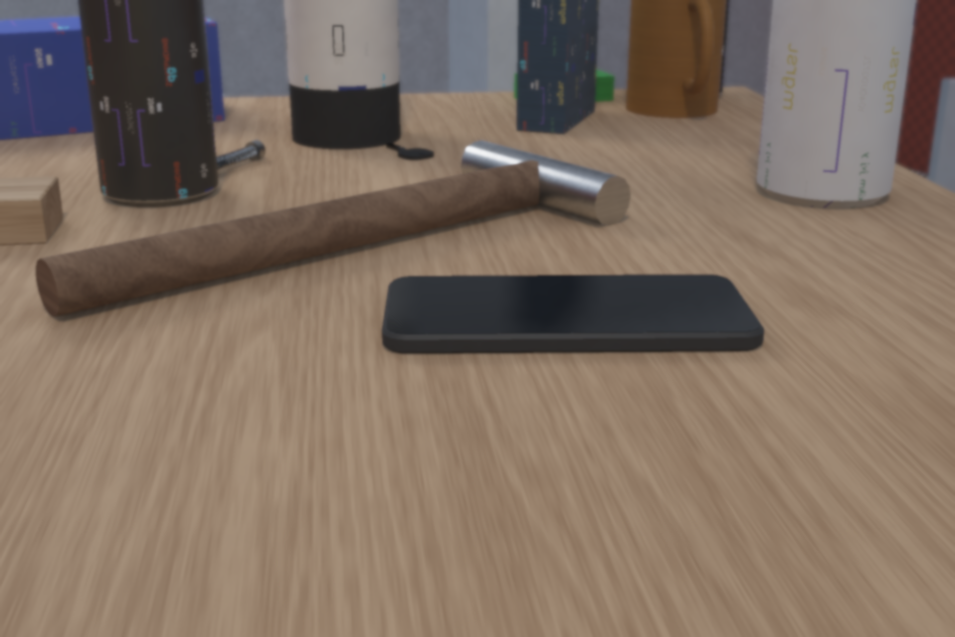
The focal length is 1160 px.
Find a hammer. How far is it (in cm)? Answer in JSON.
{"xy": [328, 227], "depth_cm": 54.7}
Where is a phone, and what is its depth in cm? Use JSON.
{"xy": [568, 315], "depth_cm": 46.4}
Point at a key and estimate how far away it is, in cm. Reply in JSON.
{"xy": [411, 152], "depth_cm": 75.5}
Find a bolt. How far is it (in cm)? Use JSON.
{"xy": [243, 154], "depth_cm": 73.1}
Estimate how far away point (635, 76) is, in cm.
88.5
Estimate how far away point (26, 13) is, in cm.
314.6
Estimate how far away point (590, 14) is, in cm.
84.9
